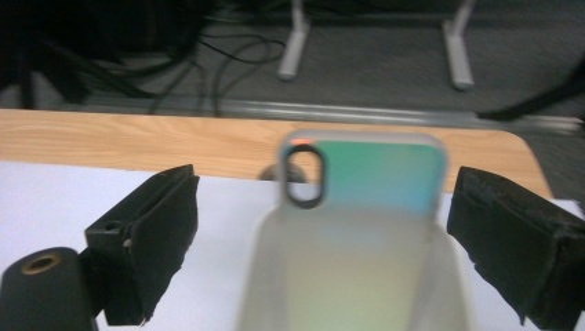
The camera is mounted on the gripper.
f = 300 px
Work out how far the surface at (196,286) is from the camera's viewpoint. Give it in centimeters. roughly 22.9 centimeters
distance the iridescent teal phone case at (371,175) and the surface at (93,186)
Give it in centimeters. roughly 28.2 centimeters
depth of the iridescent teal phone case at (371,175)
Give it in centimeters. roughly 13.4 centimeters
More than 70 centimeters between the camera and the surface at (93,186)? nope
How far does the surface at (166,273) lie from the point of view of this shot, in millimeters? roughly 76 millimeters
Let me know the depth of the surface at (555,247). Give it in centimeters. roughly 6.1 centimeters
